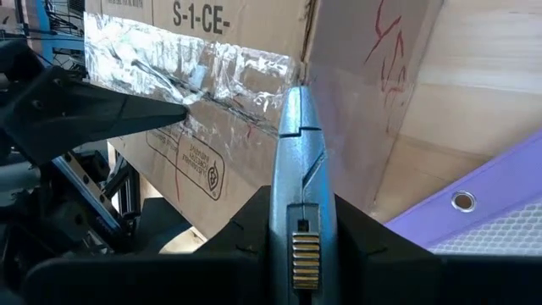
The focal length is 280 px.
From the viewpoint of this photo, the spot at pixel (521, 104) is 5.7 inches away.
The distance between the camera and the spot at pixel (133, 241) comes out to 8.7 inches.
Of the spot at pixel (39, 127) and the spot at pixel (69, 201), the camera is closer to the spot at pixel (39, 127).
